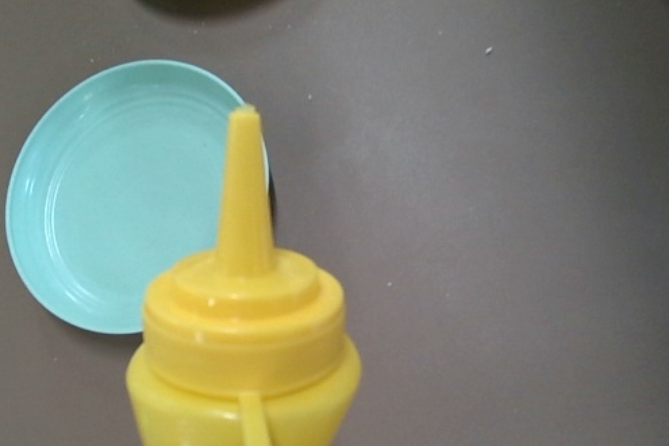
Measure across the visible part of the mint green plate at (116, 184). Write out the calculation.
Actual span ≈ 19.5 cm
Edges: (89, 329), (141, 62)
Apparent span = √((141 - 89)² + (329 - 62)²) = 272 px
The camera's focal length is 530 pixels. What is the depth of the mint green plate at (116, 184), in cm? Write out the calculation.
Depth = focal length · actual span / apparent span = 530 · 19.5 / 272 = 38.0 cm
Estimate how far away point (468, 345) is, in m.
0.32
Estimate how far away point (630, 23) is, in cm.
33.8
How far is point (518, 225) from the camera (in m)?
0.33
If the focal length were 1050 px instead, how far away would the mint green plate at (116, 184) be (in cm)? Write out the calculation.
Depth = focal length · actual span / apparent span = 1050 · 19.5 / 272 = 75.3 cm
